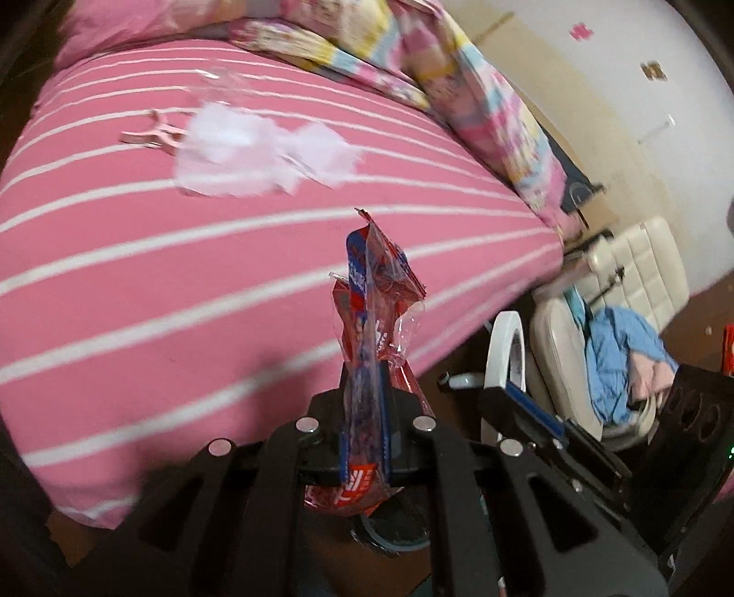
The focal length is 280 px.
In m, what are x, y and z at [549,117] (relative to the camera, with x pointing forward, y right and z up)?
(1.182, 1.139, 1.120)

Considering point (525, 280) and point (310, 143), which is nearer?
point (310, 143)

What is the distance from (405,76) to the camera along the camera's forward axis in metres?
0.574

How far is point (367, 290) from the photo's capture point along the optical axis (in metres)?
0.114

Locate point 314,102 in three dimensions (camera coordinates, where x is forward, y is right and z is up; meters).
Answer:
(0.397, -0.087, 0.341)

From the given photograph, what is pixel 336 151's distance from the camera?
35.5cm

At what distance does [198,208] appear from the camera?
0.211 meters

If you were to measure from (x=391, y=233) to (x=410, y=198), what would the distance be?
0.352 feet

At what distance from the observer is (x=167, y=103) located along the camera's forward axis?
224 millimetres

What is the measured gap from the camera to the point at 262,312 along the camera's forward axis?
0.219 meters

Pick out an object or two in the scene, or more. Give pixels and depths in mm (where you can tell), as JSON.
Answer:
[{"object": "tape roll", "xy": [502, 348], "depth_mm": 141}, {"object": "pink clothes peg", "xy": [155, 133], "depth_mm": 194}, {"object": "pink striped bed", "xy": [137, 275], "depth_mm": 161}, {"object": "cream chair", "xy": [619, 294]}]

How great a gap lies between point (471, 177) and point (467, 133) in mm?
230

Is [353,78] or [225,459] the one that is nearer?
[225,459]

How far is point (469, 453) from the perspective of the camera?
0.211ft

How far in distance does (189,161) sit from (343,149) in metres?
0.222

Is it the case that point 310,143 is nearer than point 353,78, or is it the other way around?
point 310,143

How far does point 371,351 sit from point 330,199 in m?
0.246

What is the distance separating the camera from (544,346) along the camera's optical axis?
0.610 meters
